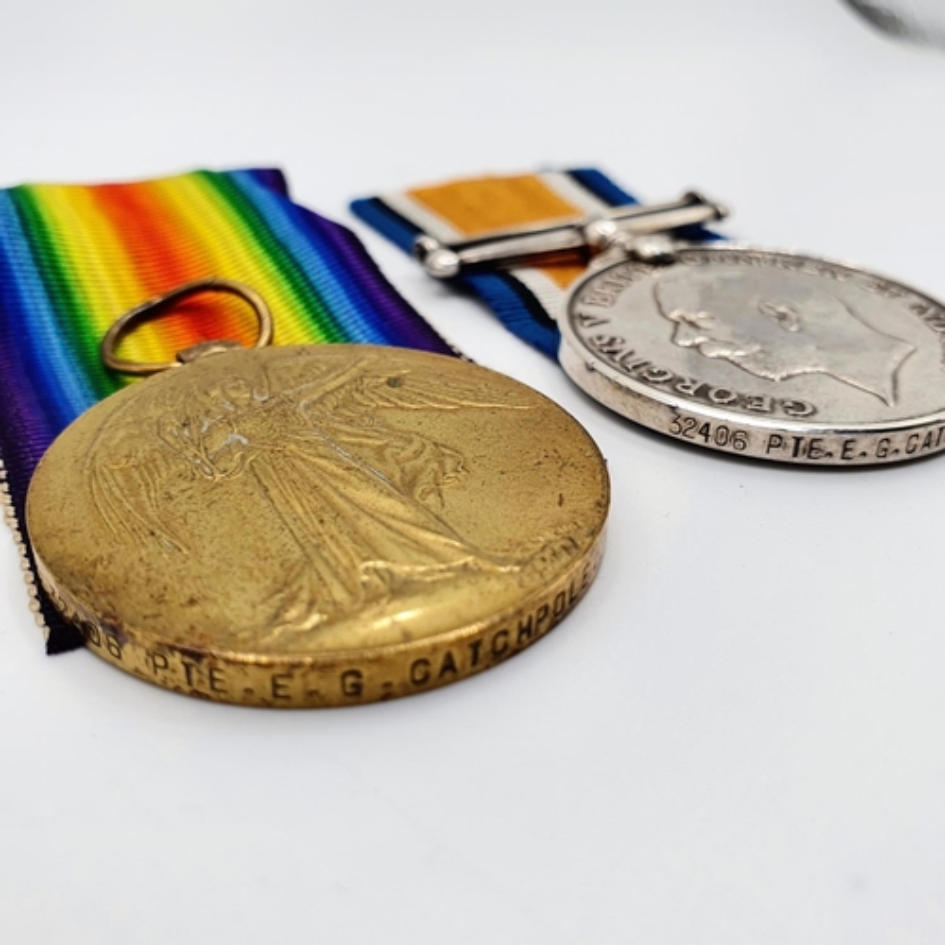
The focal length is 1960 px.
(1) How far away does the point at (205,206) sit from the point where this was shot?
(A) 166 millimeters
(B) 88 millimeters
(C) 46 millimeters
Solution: A
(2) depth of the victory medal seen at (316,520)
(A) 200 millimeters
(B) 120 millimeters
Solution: B
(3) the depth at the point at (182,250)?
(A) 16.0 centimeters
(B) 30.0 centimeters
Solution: A
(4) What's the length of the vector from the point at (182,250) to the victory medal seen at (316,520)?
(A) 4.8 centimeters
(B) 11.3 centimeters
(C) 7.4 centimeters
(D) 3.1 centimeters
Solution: A
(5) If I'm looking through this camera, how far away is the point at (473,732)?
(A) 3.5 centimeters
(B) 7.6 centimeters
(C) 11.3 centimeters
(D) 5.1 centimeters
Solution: C
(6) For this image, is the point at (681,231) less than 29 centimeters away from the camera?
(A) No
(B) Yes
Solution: B
